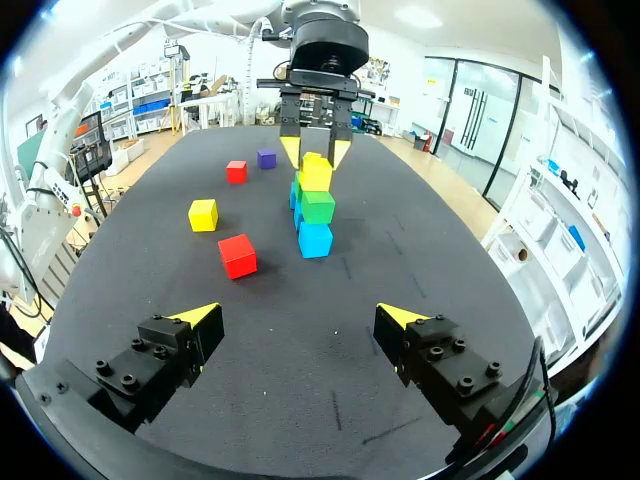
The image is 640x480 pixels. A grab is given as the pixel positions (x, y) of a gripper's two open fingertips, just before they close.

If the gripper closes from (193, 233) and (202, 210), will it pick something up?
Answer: Yes

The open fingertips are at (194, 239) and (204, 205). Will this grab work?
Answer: Yes

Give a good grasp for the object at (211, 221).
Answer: [[186, 221], [224, 219]]

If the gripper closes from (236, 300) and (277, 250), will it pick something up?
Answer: No

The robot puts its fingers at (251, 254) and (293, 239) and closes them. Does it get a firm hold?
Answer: No

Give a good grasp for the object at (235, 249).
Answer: [[214, 270], [261, 254]]

